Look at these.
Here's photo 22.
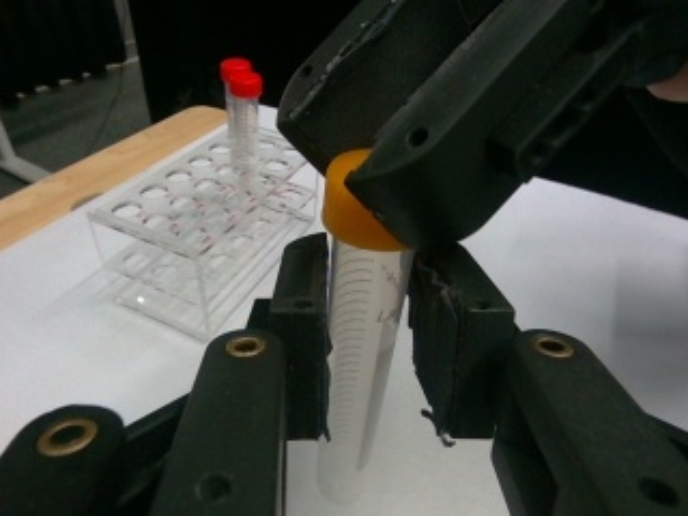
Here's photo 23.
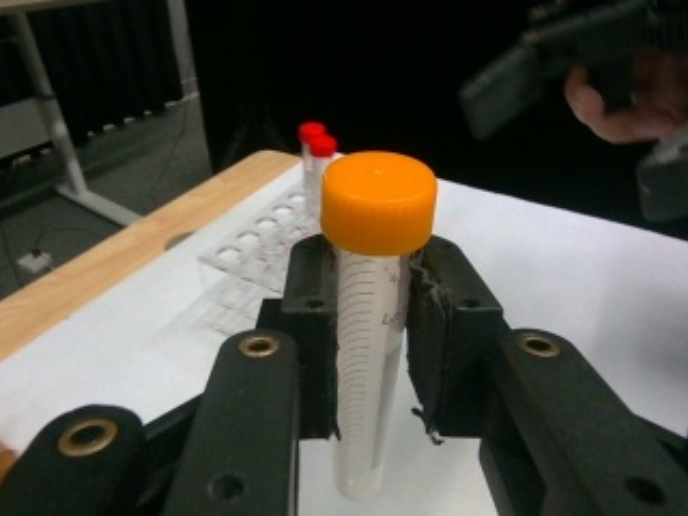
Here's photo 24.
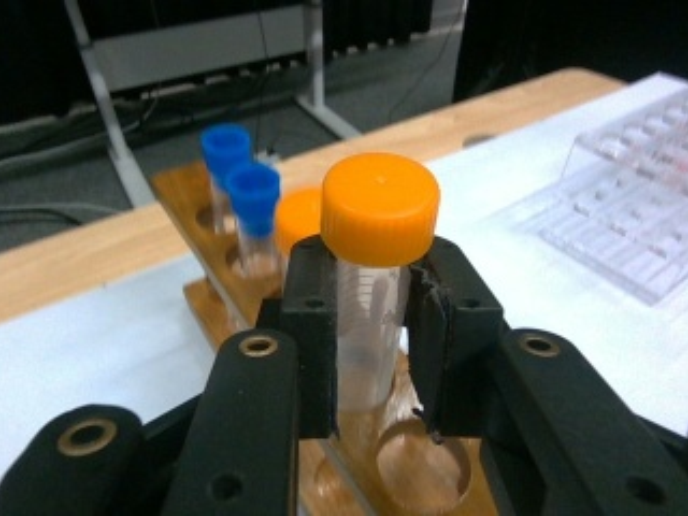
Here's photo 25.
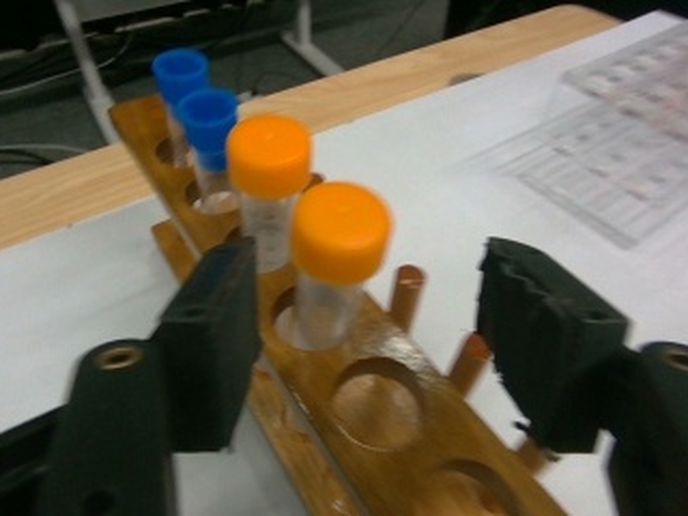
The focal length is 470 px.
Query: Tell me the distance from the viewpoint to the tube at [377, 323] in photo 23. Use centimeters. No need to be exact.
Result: 9
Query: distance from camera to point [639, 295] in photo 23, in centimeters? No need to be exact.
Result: 42
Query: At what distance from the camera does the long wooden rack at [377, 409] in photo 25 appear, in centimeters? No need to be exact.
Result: 12
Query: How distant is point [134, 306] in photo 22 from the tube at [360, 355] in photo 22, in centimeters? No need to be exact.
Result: 26
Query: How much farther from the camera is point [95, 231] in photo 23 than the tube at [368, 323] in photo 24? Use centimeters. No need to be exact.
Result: 148
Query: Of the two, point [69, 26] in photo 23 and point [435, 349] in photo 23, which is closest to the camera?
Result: point [435, 349] in photo 23
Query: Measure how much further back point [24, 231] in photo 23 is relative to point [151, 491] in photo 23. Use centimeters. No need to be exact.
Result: 150
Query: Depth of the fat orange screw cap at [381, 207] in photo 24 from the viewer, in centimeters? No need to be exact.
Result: 7
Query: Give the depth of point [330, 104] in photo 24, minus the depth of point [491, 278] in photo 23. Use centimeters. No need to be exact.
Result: 148
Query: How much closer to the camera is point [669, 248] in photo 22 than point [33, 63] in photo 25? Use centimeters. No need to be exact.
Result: 122
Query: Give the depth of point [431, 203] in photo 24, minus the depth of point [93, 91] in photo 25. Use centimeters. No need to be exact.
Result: -134
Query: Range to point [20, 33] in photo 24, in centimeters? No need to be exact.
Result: 160
